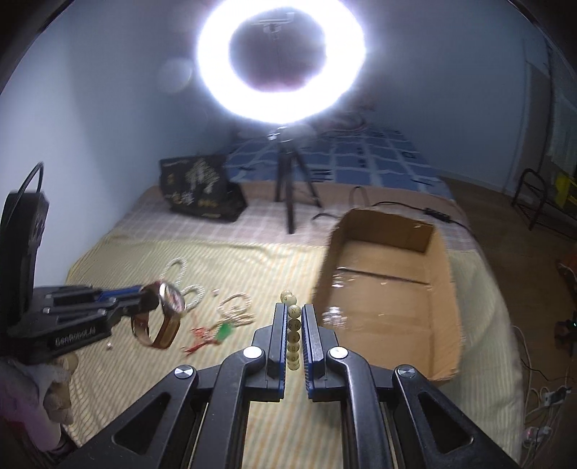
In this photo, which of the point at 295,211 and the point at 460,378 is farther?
the point at 295,211

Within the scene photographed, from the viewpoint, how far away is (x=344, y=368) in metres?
0.069

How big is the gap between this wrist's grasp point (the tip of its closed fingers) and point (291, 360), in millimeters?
33

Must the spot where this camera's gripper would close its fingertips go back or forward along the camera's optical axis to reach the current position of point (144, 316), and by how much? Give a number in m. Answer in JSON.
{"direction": "forward", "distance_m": 0.031}

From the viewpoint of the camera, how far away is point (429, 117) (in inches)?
45.64

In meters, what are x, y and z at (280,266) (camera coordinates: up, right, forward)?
(-0.025, -0.016, 0.363)

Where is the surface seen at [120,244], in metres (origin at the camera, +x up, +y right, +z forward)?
(0.015, -0.429, 0.441)

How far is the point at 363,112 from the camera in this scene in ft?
2.933

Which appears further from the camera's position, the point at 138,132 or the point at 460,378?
the point at 138,132

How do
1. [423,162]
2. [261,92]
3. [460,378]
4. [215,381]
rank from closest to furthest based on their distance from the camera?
[215,381], [460,378], [261,92], [423,162]

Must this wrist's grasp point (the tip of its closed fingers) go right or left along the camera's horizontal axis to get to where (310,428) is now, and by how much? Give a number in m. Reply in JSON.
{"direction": "right", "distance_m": 0.021}

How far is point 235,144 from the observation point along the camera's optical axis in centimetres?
105.6

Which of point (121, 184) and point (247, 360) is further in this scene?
point (121, 184)

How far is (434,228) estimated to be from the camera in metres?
0.314

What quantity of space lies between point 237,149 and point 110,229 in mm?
693

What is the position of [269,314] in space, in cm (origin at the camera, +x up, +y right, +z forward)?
(-8.8, -2.9, 29.8)

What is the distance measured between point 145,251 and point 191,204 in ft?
0.512

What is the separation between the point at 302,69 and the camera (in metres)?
0.269

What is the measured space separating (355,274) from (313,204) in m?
0.231

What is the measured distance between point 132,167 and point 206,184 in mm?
382

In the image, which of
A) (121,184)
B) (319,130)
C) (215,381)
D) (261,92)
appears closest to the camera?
(215,381)

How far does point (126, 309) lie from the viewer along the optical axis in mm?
138

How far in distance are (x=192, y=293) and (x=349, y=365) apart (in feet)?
1.059

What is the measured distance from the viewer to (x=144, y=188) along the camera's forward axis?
2.082 ft

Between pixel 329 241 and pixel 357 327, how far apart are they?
12.1 centimetres

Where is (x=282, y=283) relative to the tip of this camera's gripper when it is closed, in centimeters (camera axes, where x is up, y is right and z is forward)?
(-1.3, -1.4, 20.7)

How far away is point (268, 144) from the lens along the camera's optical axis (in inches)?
37.87
